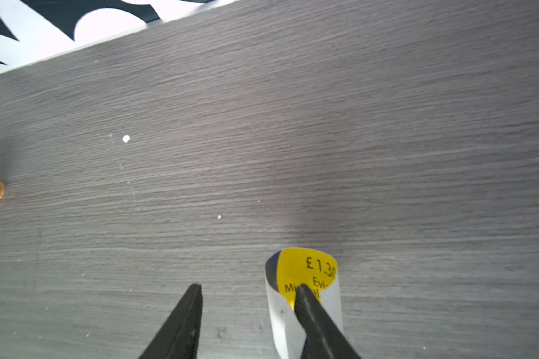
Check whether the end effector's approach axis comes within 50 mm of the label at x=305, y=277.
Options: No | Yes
Yes
